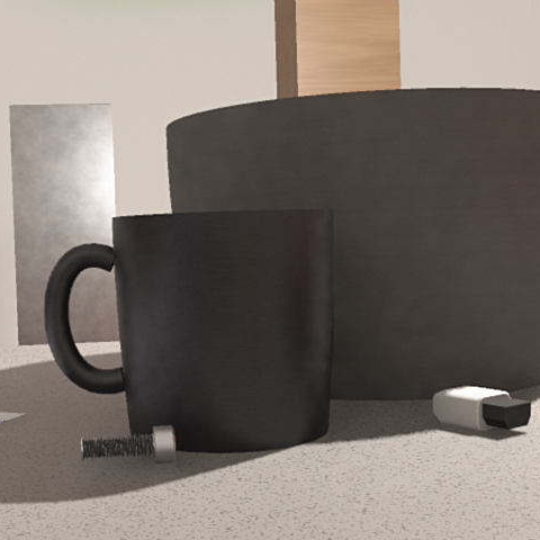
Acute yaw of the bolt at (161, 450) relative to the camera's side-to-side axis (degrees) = 12 deg
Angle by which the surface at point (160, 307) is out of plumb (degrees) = 2 deg
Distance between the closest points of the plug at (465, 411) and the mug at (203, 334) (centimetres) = 4.1 cm
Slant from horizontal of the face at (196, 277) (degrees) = 89 deg
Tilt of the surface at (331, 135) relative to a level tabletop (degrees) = 89 deg
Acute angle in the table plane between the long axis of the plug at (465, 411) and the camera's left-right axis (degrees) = 52 deg
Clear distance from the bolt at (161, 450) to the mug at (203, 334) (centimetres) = 0.9 cm
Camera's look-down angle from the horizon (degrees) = 2 deg
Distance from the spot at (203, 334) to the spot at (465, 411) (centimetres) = 10.7 cm
